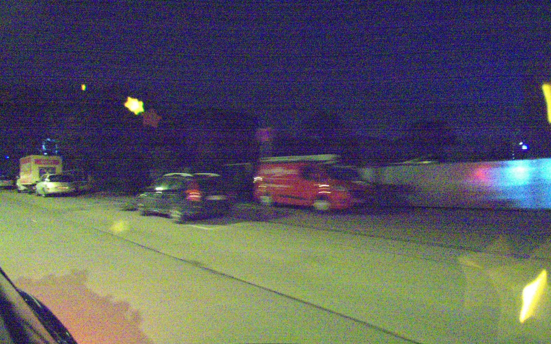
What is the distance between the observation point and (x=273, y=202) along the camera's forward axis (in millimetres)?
12512

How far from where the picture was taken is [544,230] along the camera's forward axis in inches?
278

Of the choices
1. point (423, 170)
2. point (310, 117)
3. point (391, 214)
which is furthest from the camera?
point (310, 117)

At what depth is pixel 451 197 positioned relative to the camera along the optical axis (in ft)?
40.3

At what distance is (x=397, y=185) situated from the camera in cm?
1373

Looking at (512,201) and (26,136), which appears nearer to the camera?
(512,201)

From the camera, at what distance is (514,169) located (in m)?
10.9

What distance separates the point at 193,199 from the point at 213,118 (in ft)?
103

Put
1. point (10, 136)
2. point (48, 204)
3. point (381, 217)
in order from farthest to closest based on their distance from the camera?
point (10, 136) > point (48, 204) > point (381, 217)

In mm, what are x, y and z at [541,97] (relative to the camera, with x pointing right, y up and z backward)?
(22069, 5818, -23339)

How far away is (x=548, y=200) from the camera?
10.3m

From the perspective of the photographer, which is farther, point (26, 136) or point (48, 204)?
point (26, 136)

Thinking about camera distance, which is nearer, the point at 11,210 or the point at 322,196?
the point at 322,196

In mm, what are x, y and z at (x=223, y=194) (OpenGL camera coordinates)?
(-1481, -710, -8867)

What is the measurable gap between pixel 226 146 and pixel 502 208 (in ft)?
106

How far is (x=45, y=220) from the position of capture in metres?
10.0

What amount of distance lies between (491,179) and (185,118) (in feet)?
125

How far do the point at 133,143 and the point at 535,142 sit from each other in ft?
105

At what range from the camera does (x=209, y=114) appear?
125ft

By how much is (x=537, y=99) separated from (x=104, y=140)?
34731 mm

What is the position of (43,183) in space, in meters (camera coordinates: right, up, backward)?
(-16.44, -0.91, -20.69)

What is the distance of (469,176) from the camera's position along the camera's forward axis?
466 inches

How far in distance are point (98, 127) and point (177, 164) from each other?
10.1m
